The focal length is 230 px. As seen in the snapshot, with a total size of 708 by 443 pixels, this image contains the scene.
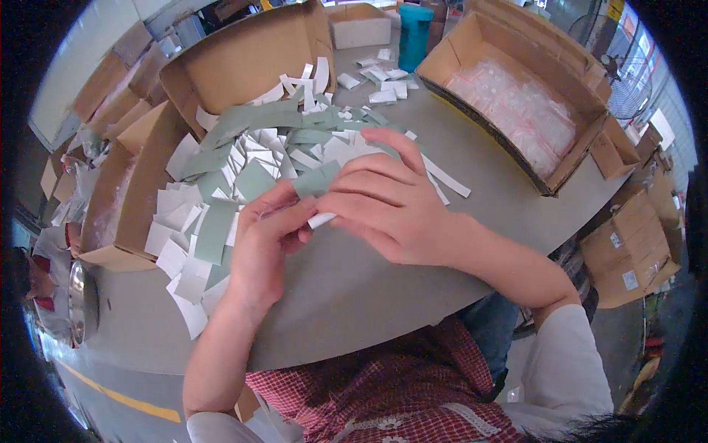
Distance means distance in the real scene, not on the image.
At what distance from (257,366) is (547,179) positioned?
1.777 ft

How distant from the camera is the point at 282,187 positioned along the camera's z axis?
0.215 m

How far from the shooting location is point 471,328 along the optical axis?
16.00 inches

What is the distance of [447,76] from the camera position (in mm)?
359

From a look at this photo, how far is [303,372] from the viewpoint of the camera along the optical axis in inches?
14.78

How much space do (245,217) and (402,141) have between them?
0.158m

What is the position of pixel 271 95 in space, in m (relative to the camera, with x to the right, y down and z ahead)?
(-0.187, -0.269, 0.401)

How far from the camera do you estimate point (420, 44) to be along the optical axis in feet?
1.242

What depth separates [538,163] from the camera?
0.293m

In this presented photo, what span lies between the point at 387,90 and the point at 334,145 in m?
0.180

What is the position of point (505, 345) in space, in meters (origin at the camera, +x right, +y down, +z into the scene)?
(0.330, 0.277, 0.372)

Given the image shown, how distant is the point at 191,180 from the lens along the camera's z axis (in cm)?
32.3

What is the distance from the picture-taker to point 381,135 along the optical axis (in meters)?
0.181

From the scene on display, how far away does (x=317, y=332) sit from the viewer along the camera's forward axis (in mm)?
250

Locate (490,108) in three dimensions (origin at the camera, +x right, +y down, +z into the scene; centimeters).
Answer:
(24.5, -21.1, 32.9)

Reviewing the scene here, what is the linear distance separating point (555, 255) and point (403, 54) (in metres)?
0.514
